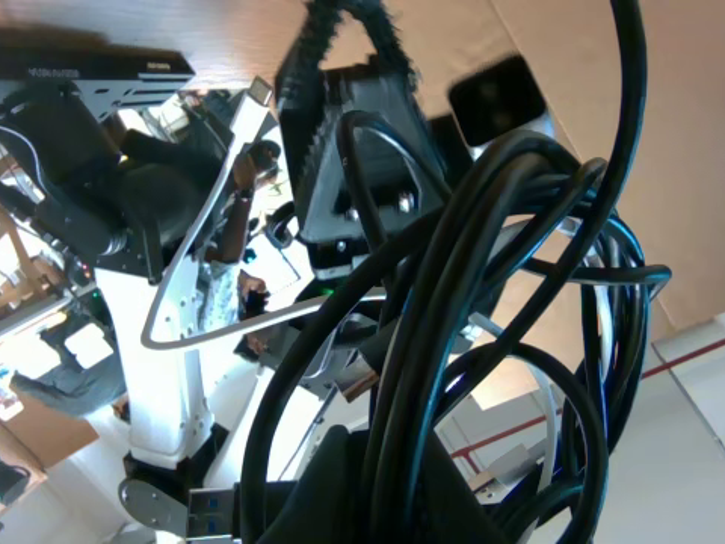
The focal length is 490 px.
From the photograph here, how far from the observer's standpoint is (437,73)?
83.9cm

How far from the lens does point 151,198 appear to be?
35.5 centimetres

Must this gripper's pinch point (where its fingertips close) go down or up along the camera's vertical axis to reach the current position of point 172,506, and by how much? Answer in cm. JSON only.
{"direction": "down", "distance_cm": 17.1}

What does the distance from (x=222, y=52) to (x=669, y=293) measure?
0.837 meters

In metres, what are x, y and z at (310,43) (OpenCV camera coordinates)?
(-0.020, -0.088, 0.189)

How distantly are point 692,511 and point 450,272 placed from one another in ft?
10.983

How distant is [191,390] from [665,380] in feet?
11.391

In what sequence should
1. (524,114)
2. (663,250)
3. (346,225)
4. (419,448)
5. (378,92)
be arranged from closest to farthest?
1. (419,448)
2. (378,92)
3. (346,225)
4. (524,114)
5. (663,250)

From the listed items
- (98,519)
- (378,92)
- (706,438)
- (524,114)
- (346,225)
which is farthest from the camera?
(98,519)

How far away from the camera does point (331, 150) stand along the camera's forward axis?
0.178 metres

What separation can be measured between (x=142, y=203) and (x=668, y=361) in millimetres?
3559

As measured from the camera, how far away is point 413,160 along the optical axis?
18.3 cm

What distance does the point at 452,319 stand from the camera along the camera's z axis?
77 mm

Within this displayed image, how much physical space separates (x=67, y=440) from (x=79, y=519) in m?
1.300

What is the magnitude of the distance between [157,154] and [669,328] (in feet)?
2.990

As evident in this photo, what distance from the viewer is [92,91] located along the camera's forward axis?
395 millimetres

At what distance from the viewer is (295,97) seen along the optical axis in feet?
0.696

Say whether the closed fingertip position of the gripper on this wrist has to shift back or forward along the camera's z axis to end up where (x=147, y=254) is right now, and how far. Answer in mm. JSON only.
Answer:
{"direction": "forward", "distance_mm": 249}

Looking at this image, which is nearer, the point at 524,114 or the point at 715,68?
the point at 524,114

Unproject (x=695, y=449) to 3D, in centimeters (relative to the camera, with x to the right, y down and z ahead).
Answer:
(193.1, 102.9, 272.8)

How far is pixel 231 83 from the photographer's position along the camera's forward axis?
740mm

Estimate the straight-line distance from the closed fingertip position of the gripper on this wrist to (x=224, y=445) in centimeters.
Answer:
39.9

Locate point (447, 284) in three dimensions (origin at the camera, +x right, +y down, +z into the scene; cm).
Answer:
(1.4, 0.2, 7.9)

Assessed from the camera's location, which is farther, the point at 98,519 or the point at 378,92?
the point at 98,519

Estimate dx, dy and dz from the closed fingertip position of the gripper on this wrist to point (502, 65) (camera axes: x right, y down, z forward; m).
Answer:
(0.065, -0.134, 0.139)

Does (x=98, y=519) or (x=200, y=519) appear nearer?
(x=200, y=519)

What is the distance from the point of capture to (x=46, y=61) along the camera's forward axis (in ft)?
1.163
